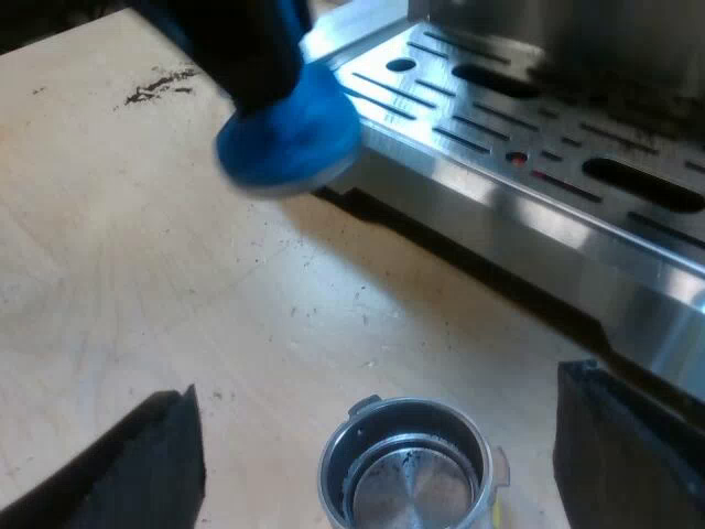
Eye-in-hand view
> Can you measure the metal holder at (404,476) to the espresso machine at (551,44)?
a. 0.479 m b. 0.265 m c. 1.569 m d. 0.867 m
b
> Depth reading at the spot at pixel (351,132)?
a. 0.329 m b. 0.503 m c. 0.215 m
c
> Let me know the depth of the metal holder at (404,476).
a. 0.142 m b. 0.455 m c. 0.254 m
c
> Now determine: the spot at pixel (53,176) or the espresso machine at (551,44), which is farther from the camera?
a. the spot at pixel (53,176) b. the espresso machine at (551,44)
a
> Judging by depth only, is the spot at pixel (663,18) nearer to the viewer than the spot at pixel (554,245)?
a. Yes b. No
b
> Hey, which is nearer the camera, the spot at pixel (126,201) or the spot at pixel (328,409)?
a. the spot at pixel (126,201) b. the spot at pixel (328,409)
b
